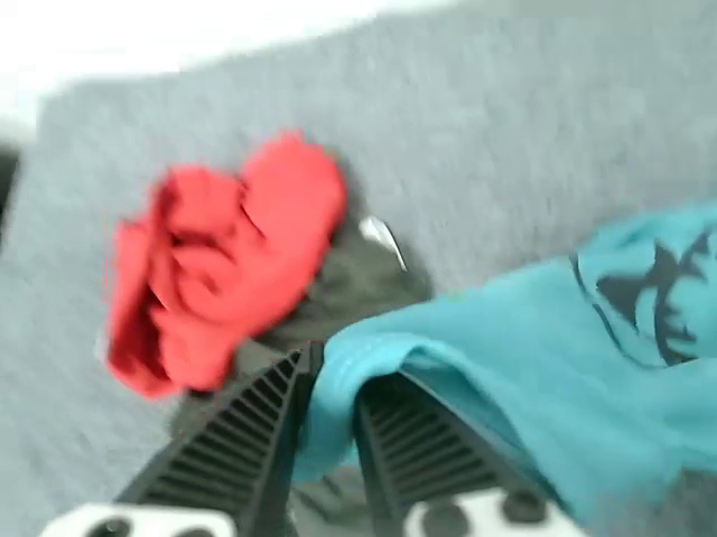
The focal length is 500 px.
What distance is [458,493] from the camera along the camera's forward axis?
8.1cm

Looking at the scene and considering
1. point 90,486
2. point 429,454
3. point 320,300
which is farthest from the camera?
point 90,486

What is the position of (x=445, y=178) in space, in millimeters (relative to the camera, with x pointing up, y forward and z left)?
(67, 369, -65)

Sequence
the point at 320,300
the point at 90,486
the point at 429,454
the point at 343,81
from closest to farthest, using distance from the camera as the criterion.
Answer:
1. the point at 429,454
2. the point at 320,300
3. the point at 90,486
4. the point at 343,81

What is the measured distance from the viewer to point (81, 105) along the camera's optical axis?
0.52m

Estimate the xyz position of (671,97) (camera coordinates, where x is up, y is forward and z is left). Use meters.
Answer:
(0.116, 0.343, -0.213)

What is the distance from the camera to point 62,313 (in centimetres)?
42.7

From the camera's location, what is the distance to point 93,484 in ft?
1.18

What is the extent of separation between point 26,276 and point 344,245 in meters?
0.31

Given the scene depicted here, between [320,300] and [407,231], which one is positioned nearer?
[320,300]

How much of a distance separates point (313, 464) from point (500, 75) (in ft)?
1.14

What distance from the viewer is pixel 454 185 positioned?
365 mm

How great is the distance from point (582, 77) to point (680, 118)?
0.234 feet

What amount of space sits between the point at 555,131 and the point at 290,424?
32.1 cm

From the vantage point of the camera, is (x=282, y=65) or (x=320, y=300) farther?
(x=282, y=65)

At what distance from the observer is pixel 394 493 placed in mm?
85

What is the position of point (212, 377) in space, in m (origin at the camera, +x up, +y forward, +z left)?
(-0.065, 0.303, 0.086)

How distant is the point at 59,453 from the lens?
1.242 ft

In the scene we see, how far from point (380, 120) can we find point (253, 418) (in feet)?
1.11

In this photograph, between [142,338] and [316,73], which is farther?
[316,73]

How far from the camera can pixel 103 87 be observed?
0.51m

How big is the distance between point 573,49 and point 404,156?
0.476ft

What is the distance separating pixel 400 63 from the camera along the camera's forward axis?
0.42m
